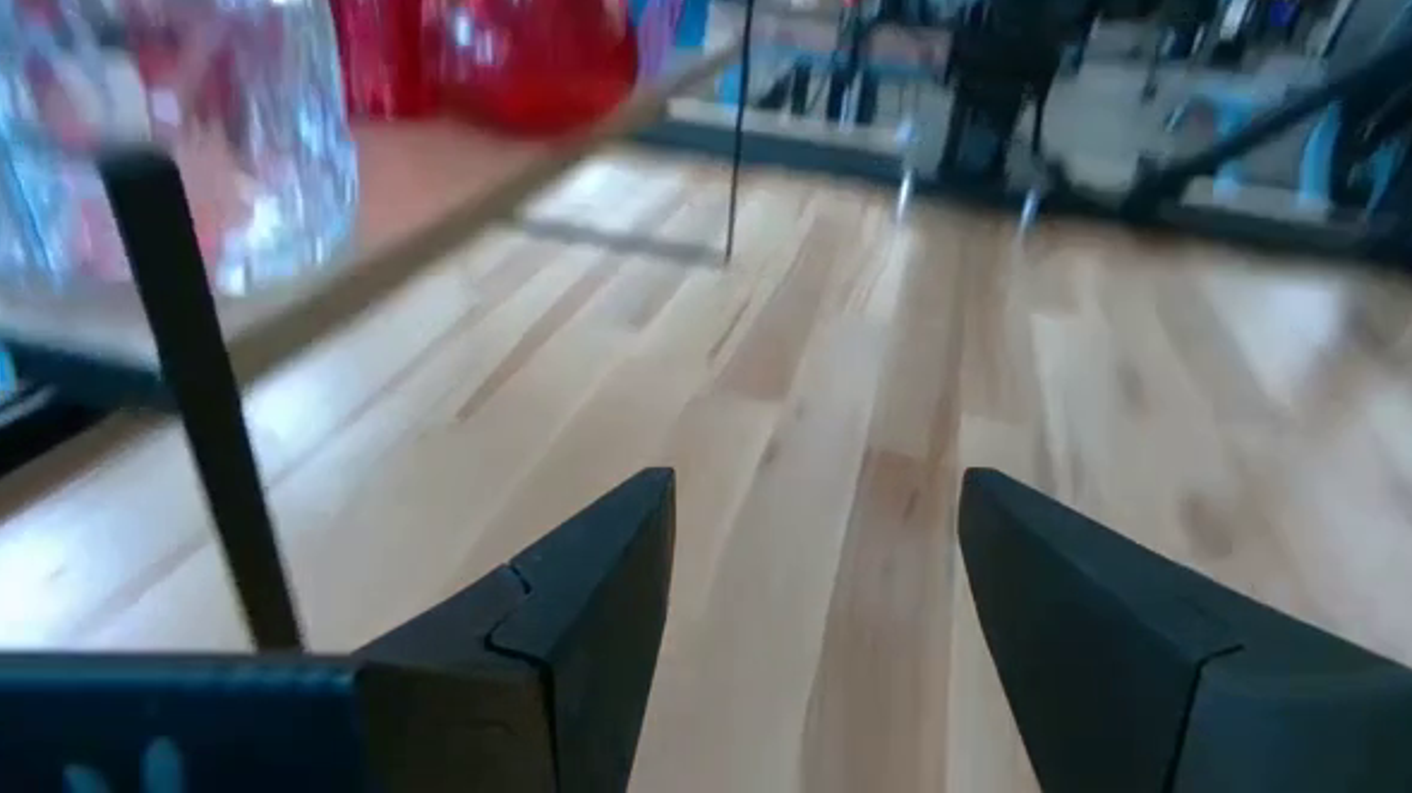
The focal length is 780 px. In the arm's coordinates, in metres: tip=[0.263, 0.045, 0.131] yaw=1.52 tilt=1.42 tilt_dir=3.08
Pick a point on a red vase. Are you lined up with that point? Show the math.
Red vase: pixel (526, 15)
Going straight down, the gripper lands: below the picture
Offset right in the picture ≈ -0.082 m
Offset up in the picture ≈ 0.158 m
Picture right, in the arm's axes = (cos(yaw), sin(yaw)) = (cos(1.52), sin(1.52)) = (0.051, 0.999)
Picture up, in the arm's axes = (-sin(yaw), cos(yaw)) = (-0.999, 0.051)
Move = offset right · picture right + offset up · picture up = -0.082 · (0.051, 0.999) + 0.158 · (-0.999, 0.051) = (-0.162, -0.074) m
Target = tip + move = (0.263, 0.045) + (-0.162, -0.074) = (0.101, -0.029) m
Length of the move = √((-0.162)² + (-0.074)²) = 0.178 m
Lined up (within 0.02 m)? 0.178 ≥ 0.02, so no
